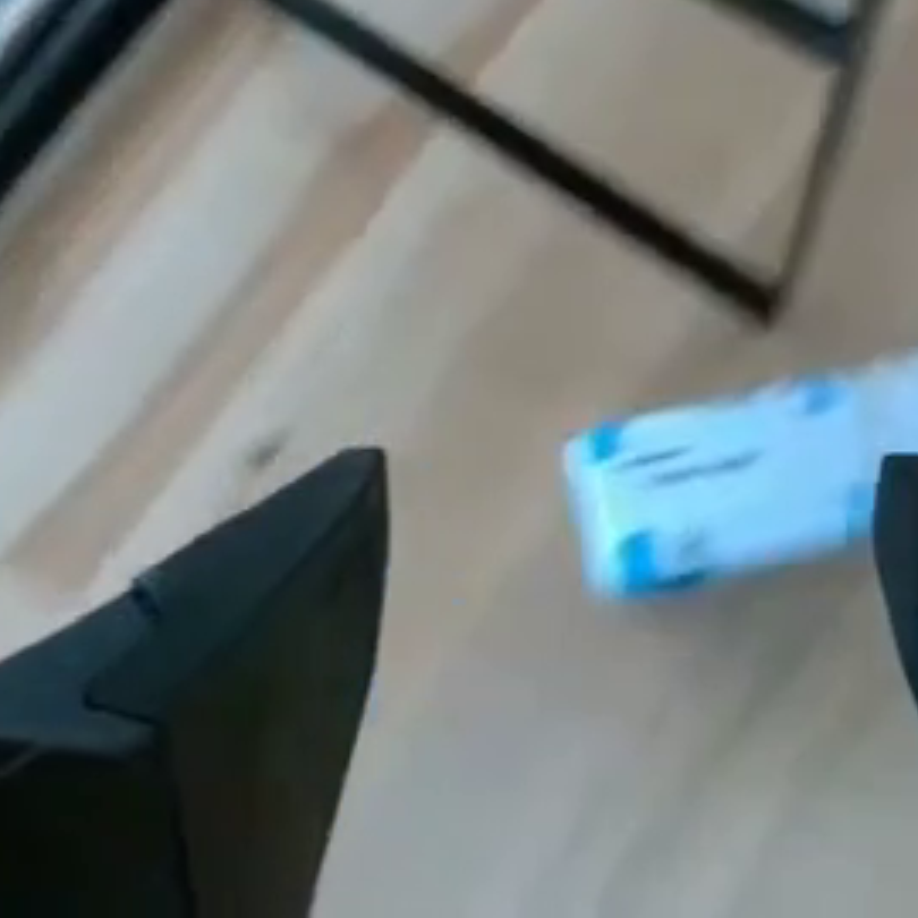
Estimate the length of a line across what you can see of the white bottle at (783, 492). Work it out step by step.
Actual span ≈ 3.5 cm
Edge pixels: (760, 394), (799, 559)
Apparent span = √((799 − 760)² + (559 − 394)²) = 170 px
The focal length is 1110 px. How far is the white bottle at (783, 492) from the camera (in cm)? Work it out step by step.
Distance from the camera = focal length × actual span / apparent span = 1110 × 3.5 / 170 = 22.9 cm
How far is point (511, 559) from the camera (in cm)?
27.7
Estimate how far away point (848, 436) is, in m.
0.226
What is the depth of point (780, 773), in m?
0.257
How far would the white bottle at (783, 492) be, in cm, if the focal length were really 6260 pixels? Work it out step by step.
Distance from the camera = focal length × actual span / apparent span = 6260 × 3.5 / 170 = 128.9 cm
